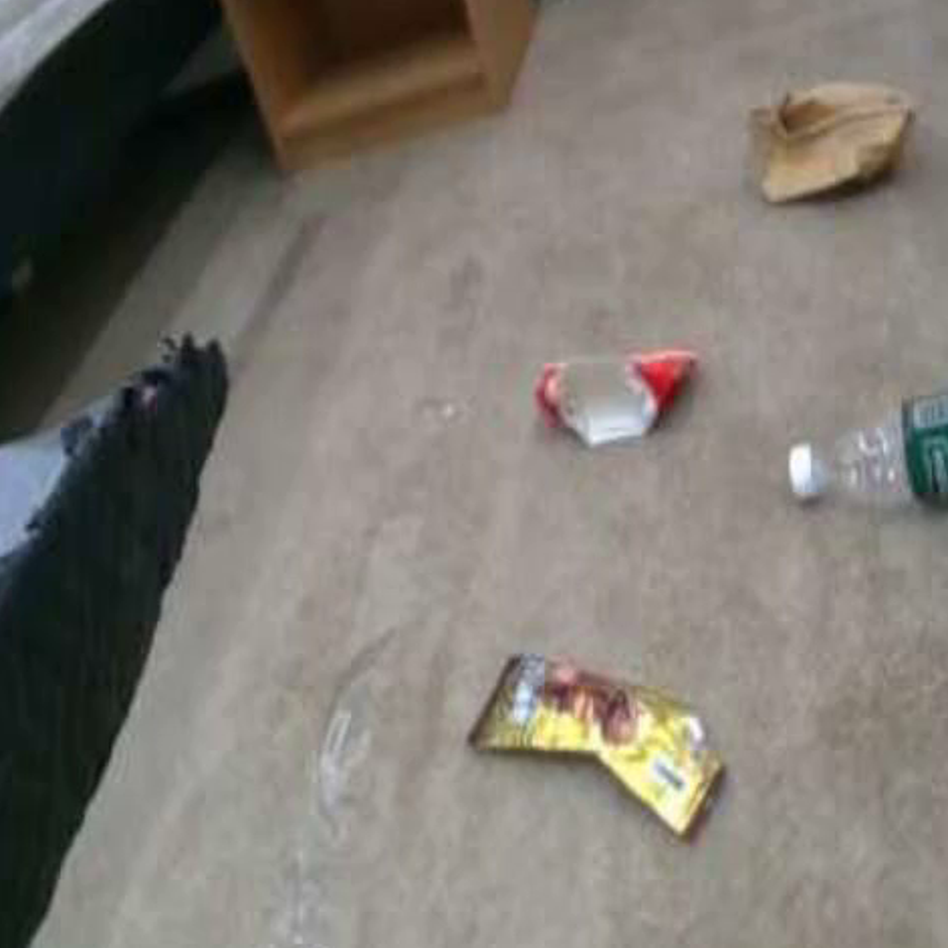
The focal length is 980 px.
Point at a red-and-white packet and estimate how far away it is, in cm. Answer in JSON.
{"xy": [616, 394], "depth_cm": 94.5}
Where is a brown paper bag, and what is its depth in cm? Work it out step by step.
Location: (827, 142)
Opposite edges: (753, 157), (911, 118)
Span in pixels = sqrt((911 - 753)^2 + (157 - 118)^2) = 163 px
Actual span: about 17.8 cm
Distance = focal length * actual span / span in pixels = 980 * 17.8 / 163 = 107.0 cm
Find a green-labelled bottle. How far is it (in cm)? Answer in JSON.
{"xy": [920, 444], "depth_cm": 73.8}
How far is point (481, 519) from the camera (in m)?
0.95
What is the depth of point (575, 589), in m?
0.85
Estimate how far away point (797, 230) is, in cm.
108.7
